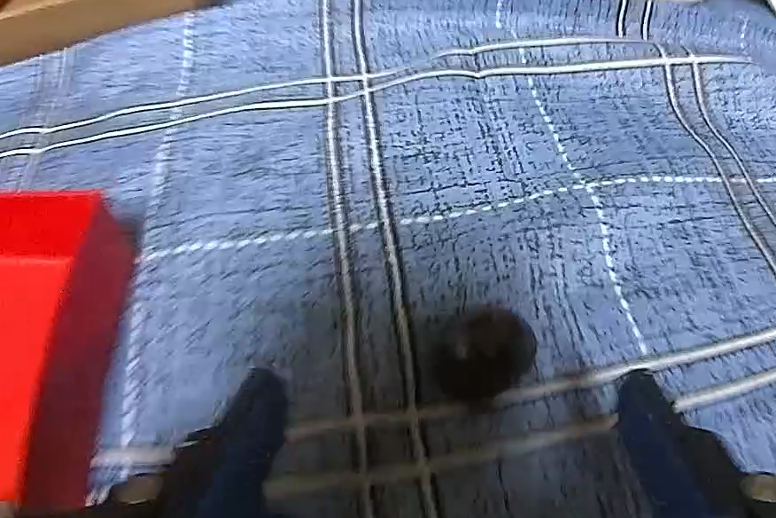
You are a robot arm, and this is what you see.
the red tray near (3, 292) to the dark round fruit near (485, 348) dist ... 16.8 centimeters
the dark round fruit near (485, 348) breadth ... 2.8 centimeters
